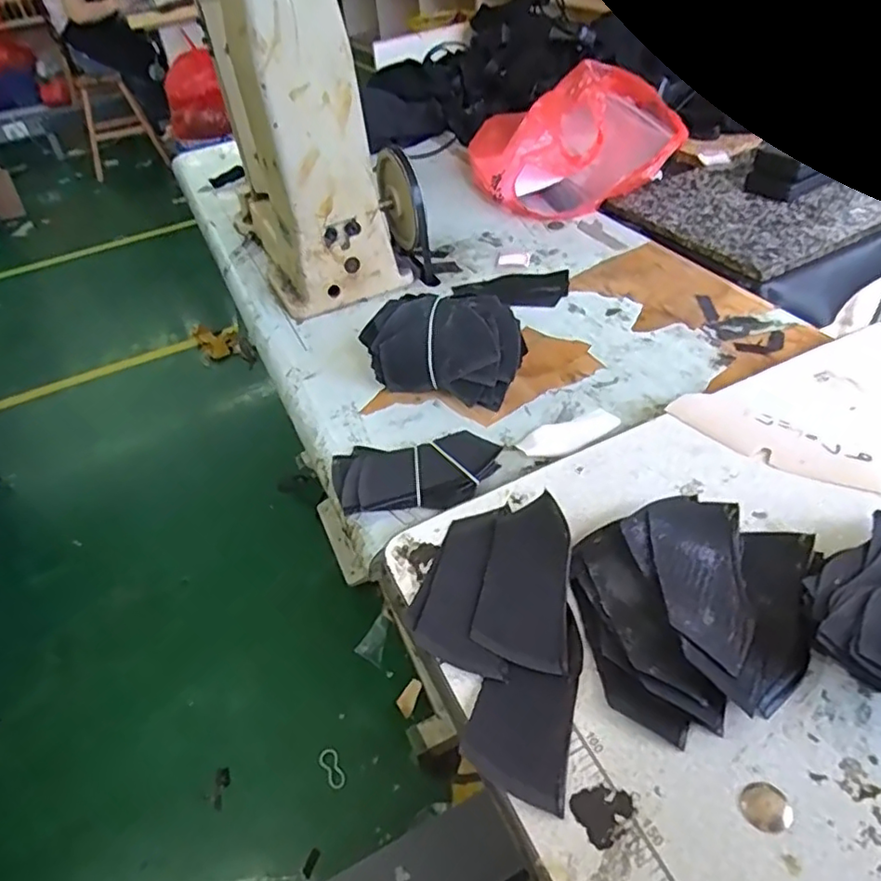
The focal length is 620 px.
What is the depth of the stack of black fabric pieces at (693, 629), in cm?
39.5
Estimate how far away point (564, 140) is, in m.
0.879
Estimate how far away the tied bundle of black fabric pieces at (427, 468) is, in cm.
53.1
